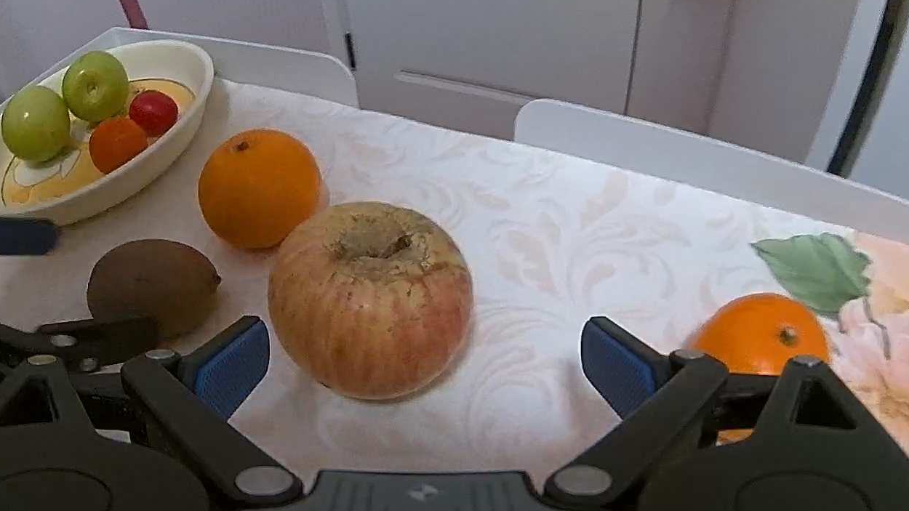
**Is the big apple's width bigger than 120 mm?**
no

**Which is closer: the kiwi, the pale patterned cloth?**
kiwi

